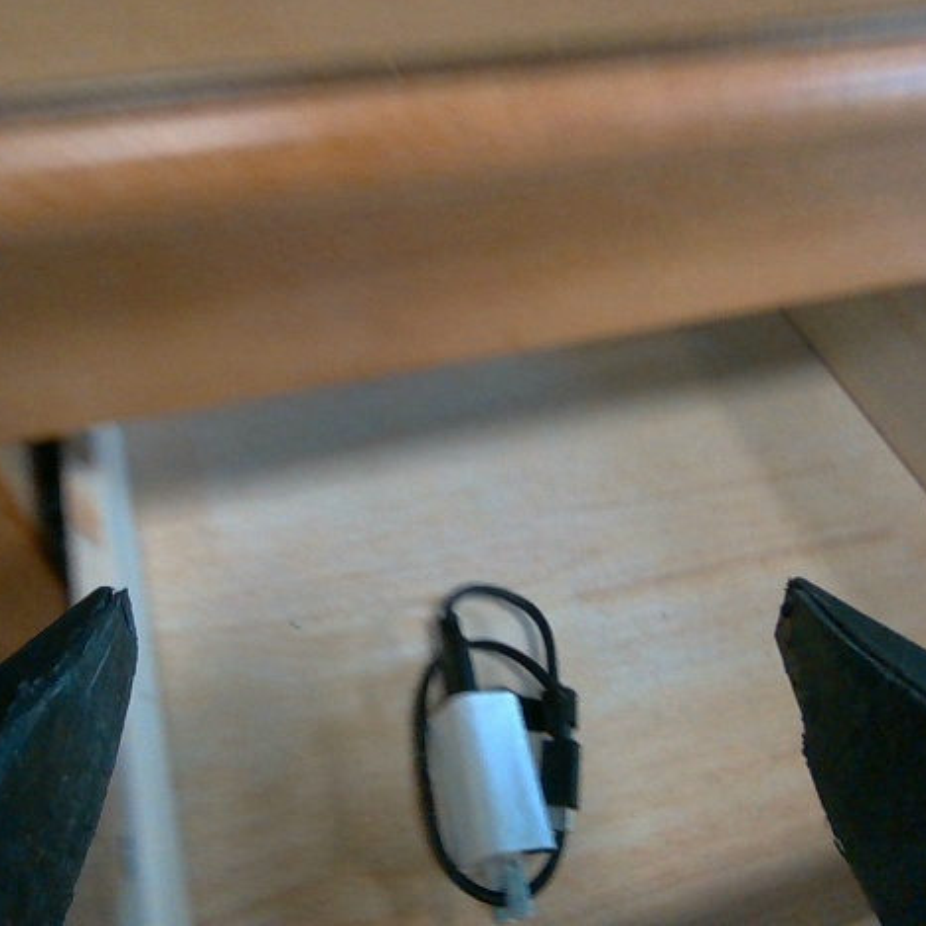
How far up or down in the gripper frame must the TCP shift to be aligned with the small white plug-block charger at (494, 778)?
Down: 0.135 m
Left of the end effector or right of it, where's the small white plug-block charger at (494, 778)?
Right
how far ahead of the gripper tips is the small white plug-block charger at (494, 778) along its axis
0.080 m
